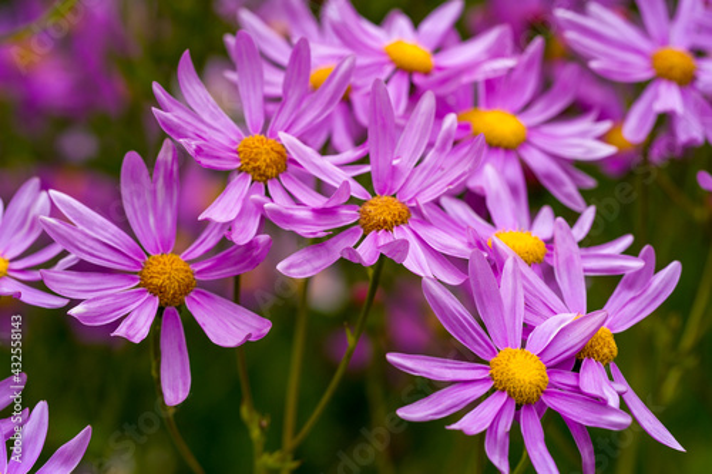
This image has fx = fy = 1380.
Along the viewing direction, how far away is the elongated petal @ (x=174, y=359)? No need to be exact. Reply in plain English. Answer: Looks like 10 in.
how far away is the green stem @ (x=343, y=359) from the camera in this shot
No need to be exact. Reply in plain English. Answer: It's roughly 10 in from the lens.
Taking 5 in as the threshold, is the purple daisy flower @ (x=153, y=271) beyond it from the camera? Answer: yes
the depth at point (x=423, y=199)? No need to be exact. Reply in plain English. Answer: Close to 10 in.
How far is point (x=537, y=386) from where the picture was taken? No need to be exact. Reply in plain English. Answer: Somewhere near 9 in.
camera to point (x=604, y=254) distance pls
No need to be exact. Reply in plain English. Answer: Around 10 in.
